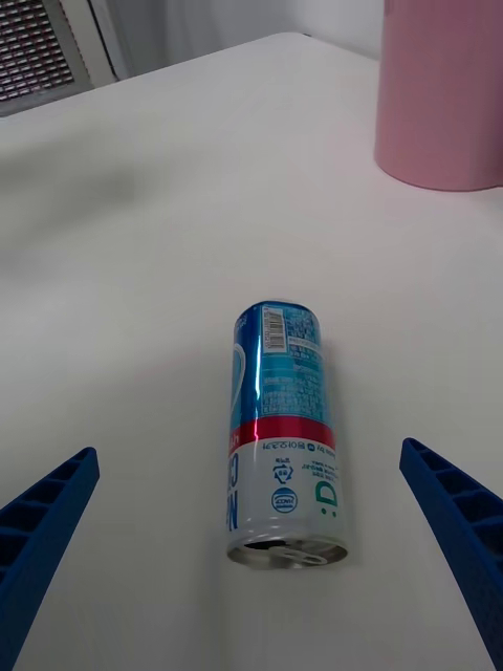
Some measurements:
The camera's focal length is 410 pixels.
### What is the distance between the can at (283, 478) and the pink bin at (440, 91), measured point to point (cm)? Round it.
Best guess: 32 centimetres.

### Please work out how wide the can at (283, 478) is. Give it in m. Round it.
It's about 0.05 metres across.

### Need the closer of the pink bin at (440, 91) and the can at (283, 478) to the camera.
Should be the can.

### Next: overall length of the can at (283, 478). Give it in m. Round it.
It measures roughly 0.14 metres.

